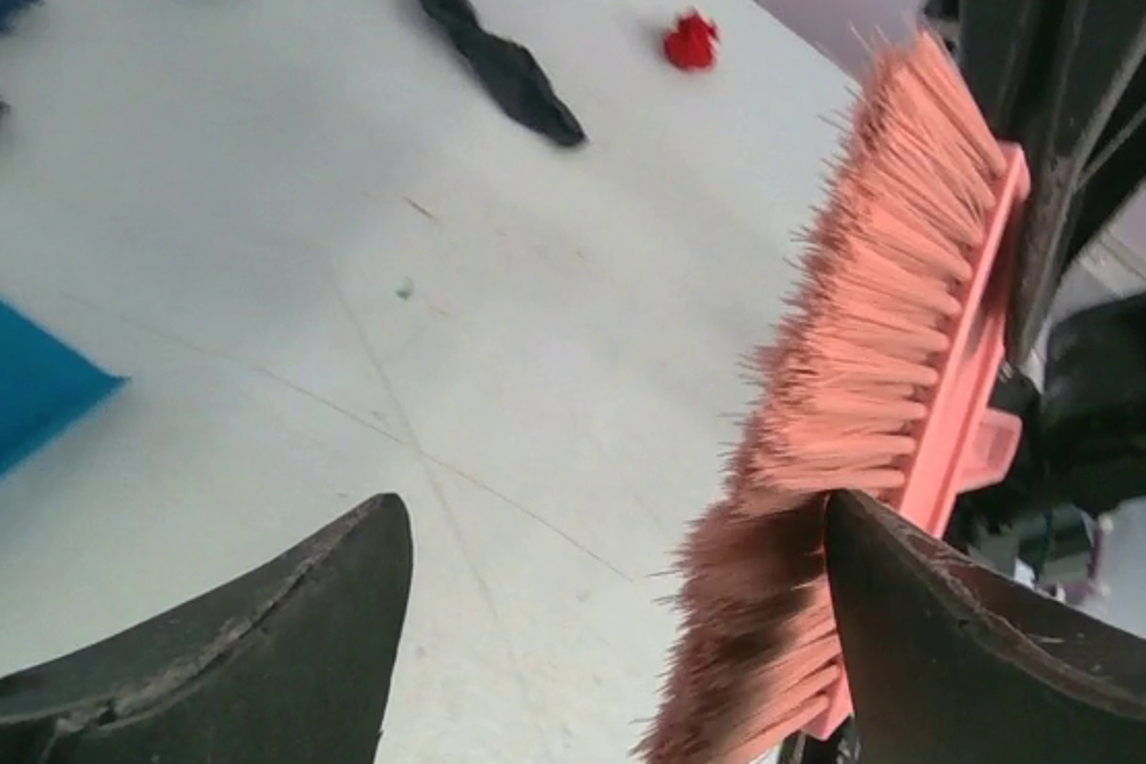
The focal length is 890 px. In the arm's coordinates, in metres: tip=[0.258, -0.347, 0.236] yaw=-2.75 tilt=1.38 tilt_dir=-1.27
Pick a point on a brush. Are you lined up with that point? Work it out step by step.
Brush: pixel (876, 368)
Spot straight below the gripper: (357, 703)
Offset right in the picture ≈ 0.034 m
Offset up in the picture ≈ 0.020 m
Picture right, in the arm's axes = (cos(yaw), sin(yaw)) = (cos(-2.75), sin(-2.75)) = (-0.924, -0.382)
Picture up, in the arm's axes = (-sin(yaw), cos(yaw)) = (0.382, -0.924)
Move = offset right × picture right + offset up × picture up = 0.034 × (-0.924, -0.382) + 0.020 × (0.382, -0.924) = (-0.024, -0.031) m
Goal = tip + move = (0.258, -0.347) + (-0.024, -0.031) = (0.234, -0.378) m
Distance to move = √((-0.024)² + (-0.031)²) = 0.039 m
Lined up (within 0.02 m)? 0.039 ≥ 0.02, so no
